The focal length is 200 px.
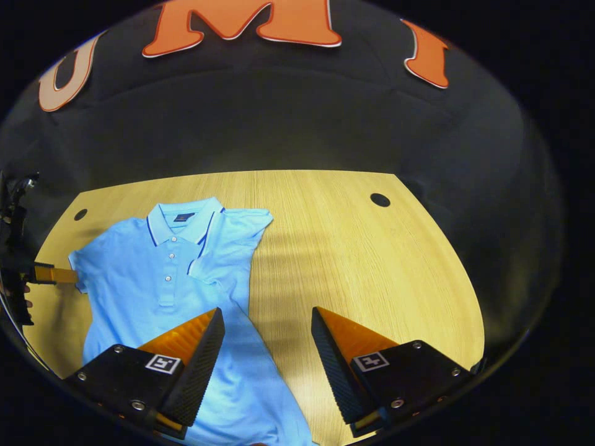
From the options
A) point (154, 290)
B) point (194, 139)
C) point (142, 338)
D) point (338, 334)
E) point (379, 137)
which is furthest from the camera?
point (379, 137)

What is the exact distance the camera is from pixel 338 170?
53.5 cm

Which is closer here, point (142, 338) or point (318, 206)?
point (142, 338)

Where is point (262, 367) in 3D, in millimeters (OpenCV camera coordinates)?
(-31, 190, 171)

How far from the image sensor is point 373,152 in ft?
1.565

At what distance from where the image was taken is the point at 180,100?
10.43 inches

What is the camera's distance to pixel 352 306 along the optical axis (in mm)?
252

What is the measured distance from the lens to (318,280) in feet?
0.918

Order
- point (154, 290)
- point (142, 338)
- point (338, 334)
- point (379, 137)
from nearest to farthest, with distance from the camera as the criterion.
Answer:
point (338, 334) < point (142, 338) < point (154, 290) < point (379, 137)

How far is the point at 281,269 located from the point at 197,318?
18.2cm

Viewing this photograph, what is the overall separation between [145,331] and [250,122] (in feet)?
1.513

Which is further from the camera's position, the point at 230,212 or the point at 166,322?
the point at 230,212

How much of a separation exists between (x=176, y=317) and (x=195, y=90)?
1.430 ft

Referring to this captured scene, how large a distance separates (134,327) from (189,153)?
428 mm

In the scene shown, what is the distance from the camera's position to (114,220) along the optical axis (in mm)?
312

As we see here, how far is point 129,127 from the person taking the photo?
27.2 centimetres

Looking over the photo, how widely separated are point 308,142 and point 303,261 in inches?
12.15

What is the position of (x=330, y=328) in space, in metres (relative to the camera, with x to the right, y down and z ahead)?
(0.024, 0.075, 0.109)

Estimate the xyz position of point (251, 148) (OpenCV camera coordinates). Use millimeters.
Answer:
(-100, -197, 426)

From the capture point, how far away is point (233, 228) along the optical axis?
32.2cm

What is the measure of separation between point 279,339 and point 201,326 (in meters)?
0.144

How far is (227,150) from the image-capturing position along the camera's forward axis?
1.361 ft

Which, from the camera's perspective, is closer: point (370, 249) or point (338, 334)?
point (338, 334)
